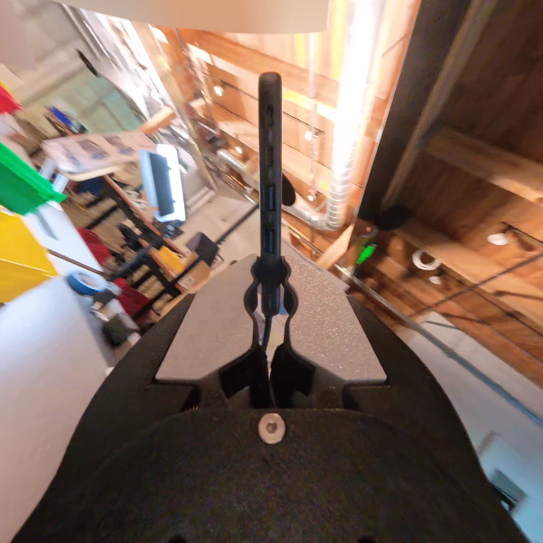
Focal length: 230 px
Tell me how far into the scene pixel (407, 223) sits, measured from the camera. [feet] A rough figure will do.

10 feet

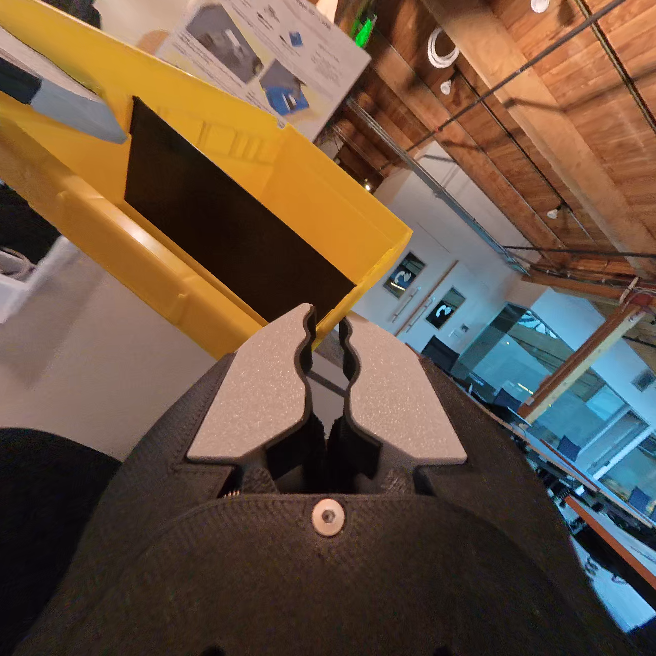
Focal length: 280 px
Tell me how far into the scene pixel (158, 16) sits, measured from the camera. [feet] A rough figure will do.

11 feet

